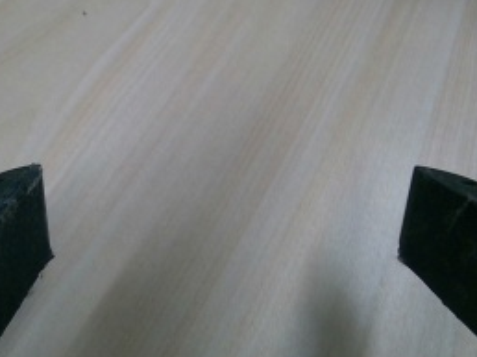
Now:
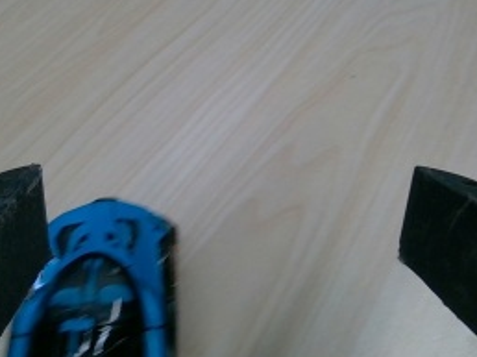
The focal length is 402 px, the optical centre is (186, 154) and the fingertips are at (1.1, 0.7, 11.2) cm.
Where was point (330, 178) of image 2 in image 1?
[7, 158]
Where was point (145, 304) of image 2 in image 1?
out of view
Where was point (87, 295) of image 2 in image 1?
out of view
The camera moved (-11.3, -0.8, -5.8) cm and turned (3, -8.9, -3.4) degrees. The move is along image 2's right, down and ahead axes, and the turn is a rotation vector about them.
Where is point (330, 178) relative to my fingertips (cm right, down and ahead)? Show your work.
Same point in image 1: (7, 158)
Lens distortion: small
With the camera's turn undone = (7, 158) rotated by (-3, 8.9, 3.4) degrees = (77, 170)
Parallax in x = 77 − 330 = -253 px
Pixels from centre = 77 − 186 = -109 px
Depth = (focal length × move right − pixels from centre × move ahead) ÷ parallax = (402 × (-11.3) − (-109) × (-5.8)) ÷ (-253) = (-4542.6 − 632.2) ÷ (-253) = -5174.8 ÷ (-253) = 20.5 cm
Right of the camera = (x − centre x) × depth ÷ focal length = (330 − 186) × 20.5 ÷ 402 = 7.3 cm
Down from the camera = (y − centre y) × depth ÷ focal length = (178 − 154) × 20.5 ÷ 402 = 1.2 cm
From the fingertips = (right, down, depth) − fingertips = (7.3, 1.2, 20.5) − (1.1, 0.7, 11.2) = (6.2, 0.5, 9.3) cm
Between the fingers? no
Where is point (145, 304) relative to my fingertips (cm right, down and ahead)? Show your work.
Same point in image 1: out of view, so can't triangulate
Estimated depth ≈ 15.0 cm
Right of the camera = (x − centre x) × depth ÷ focal length = (145 − 186) × 15.0 ÷ 402 = -1.5 cm
Down from the camera = (y − centre y) × depth ÷ focal length = (304 − 154) × 15.0 ÷ 402 = 5.6 cm
From the fingertips = (right, down, depth) − fingertips = (-1.5, 5.6, 15.0) − (1.1, 0.7, 11.2) = (-2.6, 4.9, 3.8) cm
Between the fingers? no
